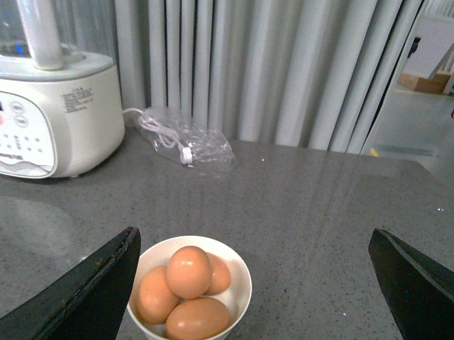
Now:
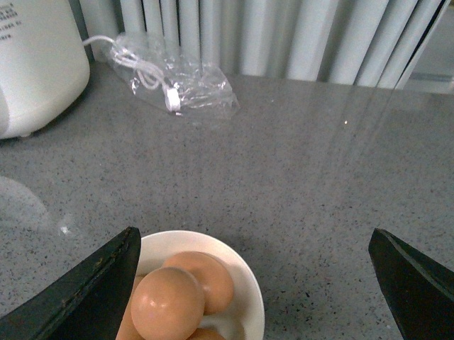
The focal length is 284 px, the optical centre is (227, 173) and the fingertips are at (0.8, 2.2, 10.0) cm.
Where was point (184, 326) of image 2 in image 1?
[200, 283]
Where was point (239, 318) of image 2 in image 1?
[234, 298]
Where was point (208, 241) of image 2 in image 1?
[213, 244]
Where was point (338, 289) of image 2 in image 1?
[307, 288]
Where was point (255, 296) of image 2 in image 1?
[246, 282]
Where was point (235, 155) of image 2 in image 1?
[233, 196]
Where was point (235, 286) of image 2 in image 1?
[232, 275]
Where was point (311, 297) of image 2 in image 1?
[287, 292]
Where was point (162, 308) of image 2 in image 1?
[188, 265]
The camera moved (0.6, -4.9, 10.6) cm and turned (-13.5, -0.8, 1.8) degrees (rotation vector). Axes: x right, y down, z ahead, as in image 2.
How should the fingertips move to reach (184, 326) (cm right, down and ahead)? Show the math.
Same point in image 1: (200, 283)
Lens distortion: small
Corrected for the turn = (200, 283) rotated by (13.5, 0.8, -1.8) degrees = (208, 212)
Disparity in y = 212 - 326 = -114 px
Pixels from centre = 212 - 173 = 39 px
Depth = (focal length · move down - pixels from centre · move ahead) / disparity = (284 · (-4.9) - 39 · 10.6) / (-114) = (-1391.6 - 413.4) / (-114) = -1805 / (-114) = 15.8 cm
Right of the camera ≈ -2.4 cm
Down from the camera ≈ 8.7 cm
From the fingertips = (right, down, depth) - fingertips = (-2.4, 8.7, 15.8) - (0.8, 2.2, 10.0) = (-3.2, 6.5, 5.8) cm
Between the fingers? no
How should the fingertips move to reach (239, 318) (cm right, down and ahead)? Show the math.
Same point in image 1: (234, 298)
Lens distortion: small
Corrected for the turn = (234, 298) rotated by (13.5, 0.8, -1.8) degrees = (240, 224)
Disparity in y = 224 - 318 = -94 px
Pixels from centre = 224 - 173 = 51 px
Depth = (focal length · move down - pixels from centre · move ahead) / disparity = (284 · (-4.9) - 51 · 10.6) / (-94) = (-1391.6 - 540.6) / (-94) = -1932.2 / (-94) = 20.6 cm
Right of the camera = (x - centre x) · depth / focal length = (239 - 227) · 20.6 / 284 = 0.9 cm
Down from the camera = (y - centre y) · depth / focal length = (318 - 173) · 20.6 / 284 = 10.5 cm
From the fingertips = (right, down, depth) - fingertips = (0.9, 10.5, 20.6) - (0.8, 2.2, 10.0) = (0.1, 8.3, 10.6) cm
Between the fingers? no
